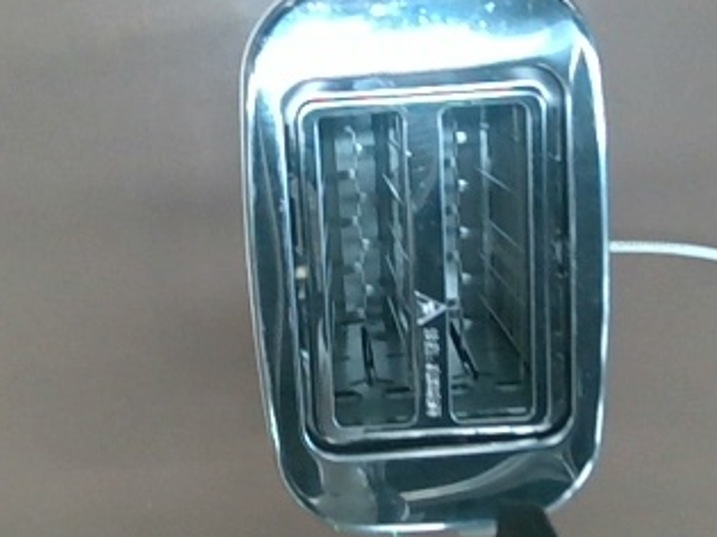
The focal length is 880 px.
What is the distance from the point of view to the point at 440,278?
38.7cm

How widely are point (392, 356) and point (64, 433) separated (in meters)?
0.252

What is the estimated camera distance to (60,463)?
0.588 metres

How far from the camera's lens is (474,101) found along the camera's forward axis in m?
0.365

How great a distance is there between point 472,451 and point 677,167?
0.260 m

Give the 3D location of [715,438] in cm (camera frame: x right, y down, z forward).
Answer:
(23.3, 11.0, 60.1)

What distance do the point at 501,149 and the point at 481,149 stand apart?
1.4 cm

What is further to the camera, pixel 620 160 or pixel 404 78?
pixel 620 160

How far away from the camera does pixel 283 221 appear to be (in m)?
0.375

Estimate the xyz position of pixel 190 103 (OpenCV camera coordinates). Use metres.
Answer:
(-0.105, -0.103, 0.536)

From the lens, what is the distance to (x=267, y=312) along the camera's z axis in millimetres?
386

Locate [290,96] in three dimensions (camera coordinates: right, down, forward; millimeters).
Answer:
(-29, -72, 363)

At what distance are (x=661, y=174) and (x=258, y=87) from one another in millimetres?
302

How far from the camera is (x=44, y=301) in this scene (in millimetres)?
562

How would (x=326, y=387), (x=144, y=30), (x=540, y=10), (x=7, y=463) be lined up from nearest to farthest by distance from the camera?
(x=540, y=10) < (x=326, y=387) < (x=144, y=30) < (x=7, y=463)

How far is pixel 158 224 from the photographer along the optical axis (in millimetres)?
553

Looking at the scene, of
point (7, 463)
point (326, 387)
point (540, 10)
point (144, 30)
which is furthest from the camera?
point (7, 463)

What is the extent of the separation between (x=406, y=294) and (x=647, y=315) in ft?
0.797

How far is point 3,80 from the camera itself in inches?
20.81

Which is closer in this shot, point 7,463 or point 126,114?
point 126,114

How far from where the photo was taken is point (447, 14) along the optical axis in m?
0.357

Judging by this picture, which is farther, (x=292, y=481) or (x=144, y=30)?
(x=144, y=30)

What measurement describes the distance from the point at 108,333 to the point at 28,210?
0.094 metres
